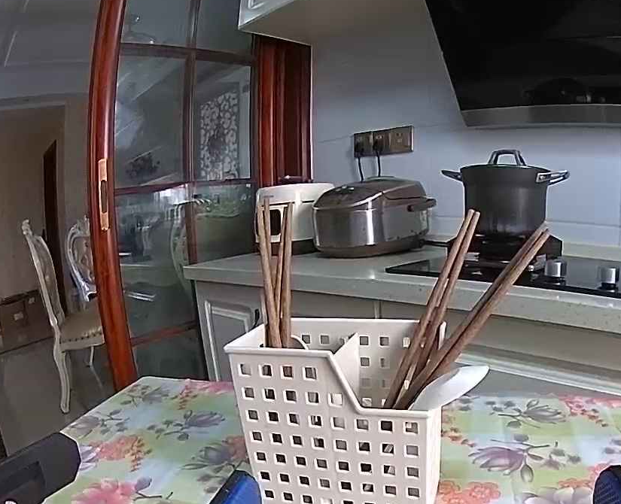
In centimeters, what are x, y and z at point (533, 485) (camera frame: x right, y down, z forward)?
(18.8, 20.0, 33.0)

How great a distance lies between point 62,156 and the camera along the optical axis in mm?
4676

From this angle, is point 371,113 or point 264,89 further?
point 264,89

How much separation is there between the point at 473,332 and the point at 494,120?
1.040m

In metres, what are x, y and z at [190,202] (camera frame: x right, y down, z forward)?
(-0.445, -0.192, 1.682)

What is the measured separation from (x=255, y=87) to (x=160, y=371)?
113.8 cm

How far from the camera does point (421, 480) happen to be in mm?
285

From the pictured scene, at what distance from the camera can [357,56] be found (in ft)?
5.400

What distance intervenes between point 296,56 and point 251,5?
0.357 meters

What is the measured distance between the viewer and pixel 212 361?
1.478 metres

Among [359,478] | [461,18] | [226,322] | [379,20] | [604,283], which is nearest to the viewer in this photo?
[359,478]

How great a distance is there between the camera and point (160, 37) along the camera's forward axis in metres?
1.525

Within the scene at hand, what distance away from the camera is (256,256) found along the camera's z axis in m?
1.548

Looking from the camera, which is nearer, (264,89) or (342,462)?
(342,462)

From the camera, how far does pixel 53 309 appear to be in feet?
7.957

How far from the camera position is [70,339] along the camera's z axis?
238.7cm

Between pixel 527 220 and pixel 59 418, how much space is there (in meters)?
2.617
